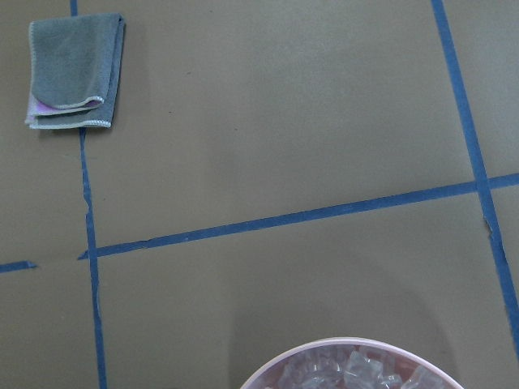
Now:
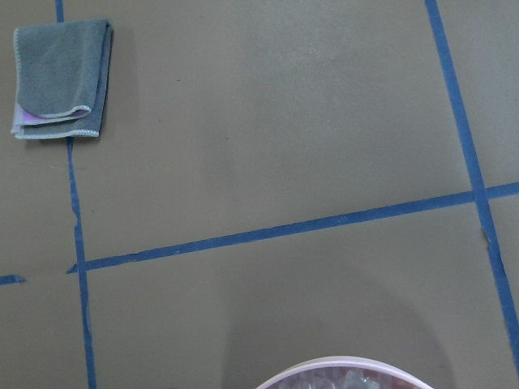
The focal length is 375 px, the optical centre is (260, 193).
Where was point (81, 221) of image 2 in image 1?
[92, 209]
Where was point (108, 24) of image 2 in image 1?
[120, 18]
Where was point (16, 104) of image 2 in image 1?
[31, 96]
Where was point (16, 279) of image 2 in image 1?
[28, 265]
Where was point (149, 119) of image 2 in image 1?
[160, 110]
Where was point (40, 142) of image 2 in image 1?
[53, 132]
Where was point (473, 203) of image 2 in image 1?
[476, 193]
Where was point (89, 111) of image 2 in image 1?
[102, 102]
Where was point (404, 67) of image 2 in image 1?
[409, 61]
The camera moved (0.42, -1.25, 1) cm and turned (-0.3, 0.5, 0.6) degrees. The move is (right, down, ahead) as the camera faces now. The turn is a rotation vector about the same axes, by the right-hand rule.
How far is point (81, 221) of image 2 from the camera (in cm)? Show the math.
Match in image 1: (92, 209)
Lens distortion: small
Corrected for the turn = (92, 209) rotated by (0.3, -0.5, -0.6) degrees = (88, 209)
Shift in y = 209 - 221 = -12 px
Pixels from centre = 209 - 193 = 16 px
Depth = (focal length · move down - pixels from centre · move ahead) / shift = (375 · (-1.25) - 16 · 1) / (-12) = (-468.75 - 16) / (-12) = -484.75 / (-12) = 40.4 cm
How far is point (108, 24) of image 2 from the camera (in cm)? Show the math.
Match in image 1: (120, 18)
Lens distortion: small
Corrected for the turn = (120, 18) rotated by (0.3, -0.5, -0.6) degrees = (114, 17)
Shift in y = 17 - 24 = -7 px, too small to triangulate
Estimated depth ≈ 42.1 cm
